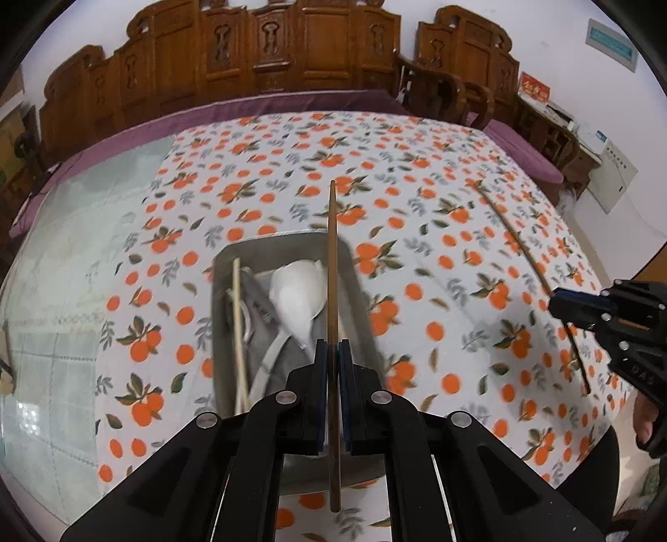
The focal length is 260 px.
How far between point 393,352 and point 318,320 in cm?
7.7

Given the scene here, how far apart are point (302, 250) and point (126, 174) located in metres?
0.478

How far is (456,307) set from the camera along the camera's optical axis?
26.1 cm

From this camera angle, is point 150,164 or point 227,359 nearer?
point 227,359

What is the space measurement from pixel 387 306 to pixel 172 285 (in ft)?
0.786

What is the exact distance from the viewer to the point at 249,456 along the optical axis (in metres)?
0.053

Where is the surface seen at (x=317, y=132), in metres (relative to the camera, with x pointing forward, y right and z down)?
(0.447, -0.031, -0.300)

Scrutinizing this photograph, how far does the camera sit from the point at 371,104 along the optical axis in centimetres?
84.6

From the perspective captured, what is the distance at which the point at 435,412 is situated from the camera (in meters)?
0.202

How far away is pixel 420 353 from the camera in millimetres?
232

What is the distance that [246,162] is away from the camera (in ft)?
1.247

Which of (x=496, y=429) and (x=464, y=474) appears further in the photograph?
(x=496, y=429)

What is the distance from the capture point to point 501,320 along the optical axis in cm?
25.6

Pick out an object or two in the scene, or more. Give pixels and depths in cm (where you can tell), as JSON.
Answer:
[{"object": "metal tray", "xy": [362, 301]}, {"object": "brown chopstick", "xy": [333, 267], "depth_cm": 14.8}]

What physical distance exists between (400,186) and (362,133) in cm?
19.1

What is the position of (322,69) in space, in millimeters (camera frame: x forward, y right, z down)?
(852, -45, -961)

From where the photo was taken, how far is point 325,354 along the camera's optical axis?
0.108 metres

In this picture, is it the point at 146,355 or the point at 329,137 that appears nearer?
the point at 146,355
